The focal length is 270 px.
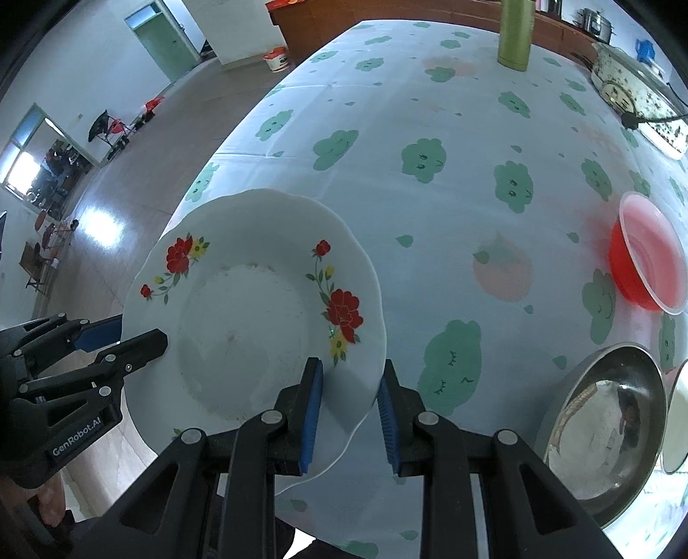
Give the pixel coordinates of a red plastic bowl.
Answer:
(648, 255)

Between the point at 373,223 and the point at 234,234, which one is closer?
the point at 234,234

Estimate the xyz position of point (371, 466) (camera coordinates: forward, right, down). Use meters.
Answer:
(0.150, 0.019, 0.128)

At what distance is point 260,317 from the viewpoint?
149mm

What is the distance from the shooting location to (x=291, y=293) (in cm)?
14.9

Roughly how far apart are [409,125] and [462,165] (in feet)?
0.27

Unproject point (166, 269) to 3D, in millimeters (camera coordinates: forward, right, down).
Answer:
(157, -124, -9)

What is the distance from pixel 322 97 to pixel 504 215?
294 millimetres

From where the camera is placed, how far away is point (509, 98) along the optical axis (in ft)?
0.83

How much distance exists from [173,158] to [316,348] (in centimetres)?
269.4

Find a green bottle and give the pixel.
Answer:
(515, 32)

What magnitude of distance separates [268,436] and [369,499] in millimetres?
136

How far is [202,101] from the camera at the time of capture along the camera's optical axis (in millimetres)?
2377

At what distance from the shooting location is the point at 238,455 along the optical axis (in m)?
0.06

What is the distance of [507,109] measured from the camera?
244 millimetres

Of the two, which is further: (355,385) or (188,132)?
(188,132)

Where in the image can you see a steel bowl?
(605, 433)

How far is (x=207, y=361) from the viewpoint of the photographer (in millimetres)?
146

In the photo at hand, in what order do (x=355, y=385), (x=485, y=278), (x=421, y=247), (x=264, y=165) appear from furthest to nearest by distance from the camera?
(x=264, y=165), (x=421, y=247), (x=485, y=278), (x=355, y=385)

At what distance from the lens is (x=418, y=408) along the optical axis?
0.270 ft
